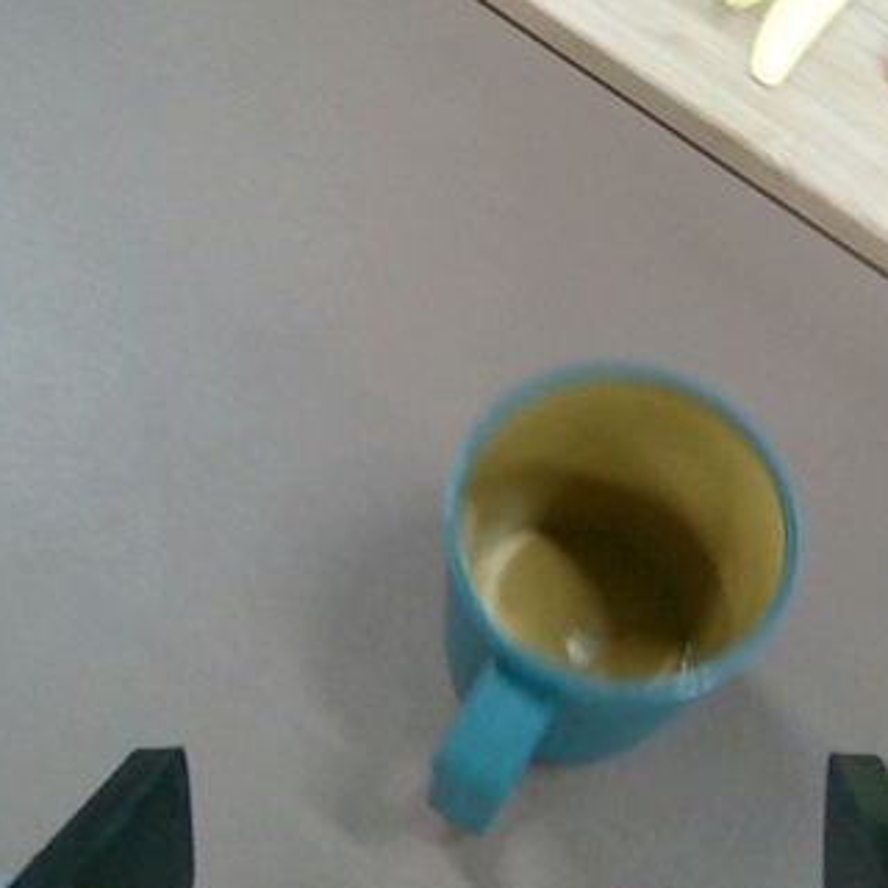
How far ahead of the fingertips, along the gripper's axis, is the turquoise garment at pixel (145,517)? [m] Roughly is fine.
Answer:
No turquoise garment in this image
